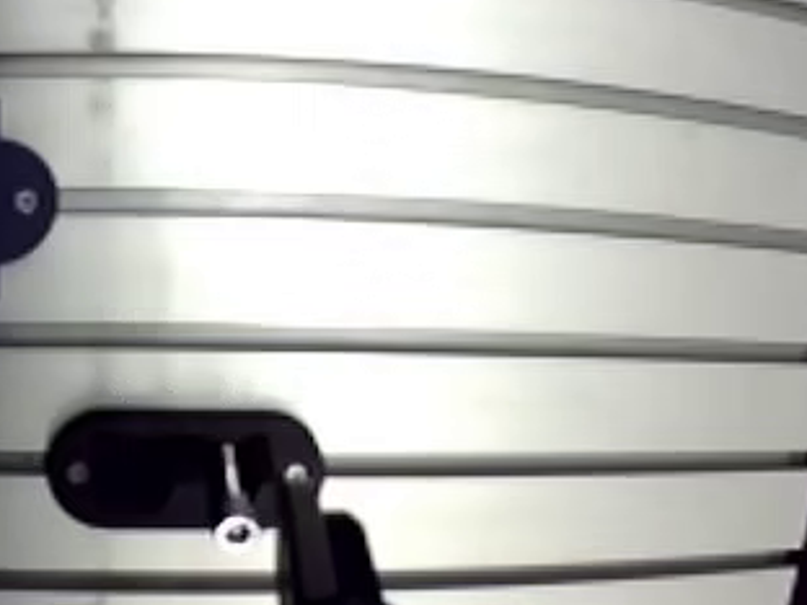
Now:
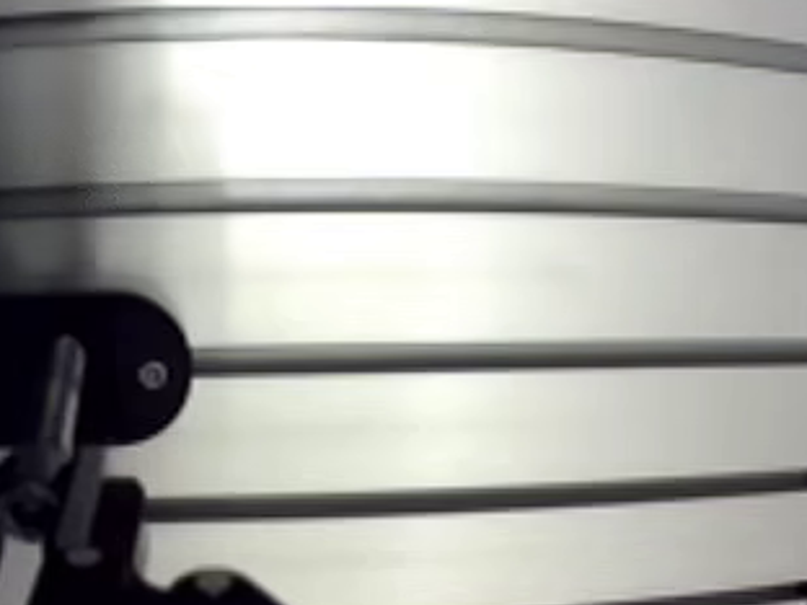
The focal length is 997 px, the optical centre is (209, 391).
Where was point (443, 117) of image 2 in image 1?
[513, 285]
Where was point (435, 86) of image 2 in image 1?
[509, 262]
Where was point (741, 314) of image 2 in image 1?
[721, 432]
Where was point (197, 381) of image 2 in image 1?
[326, 480]
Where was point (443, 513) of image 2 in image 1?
[495, 585]
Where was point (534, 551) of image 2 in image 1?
out of view
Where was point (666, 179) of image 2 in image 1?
[669, 331]
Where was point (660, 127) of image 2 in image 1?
[667, 293]
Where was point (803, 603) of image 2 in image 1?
out of view
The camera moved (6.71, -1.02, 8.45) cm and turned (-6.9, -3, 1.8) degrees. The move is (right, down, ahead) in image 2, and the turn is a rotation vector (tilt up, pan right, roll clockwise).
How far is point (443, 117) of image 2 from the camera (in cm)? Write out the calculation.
Same point in image 1: (513, 285)
Lens distortion: too large to triangulate
Depth ≈ 27.1 cm
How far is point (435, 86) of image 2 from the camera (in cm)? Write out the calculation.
Same point in image 1: (509, 262)
Lens distortion: too large to triangulate
Depth ≈ 26.7 cm
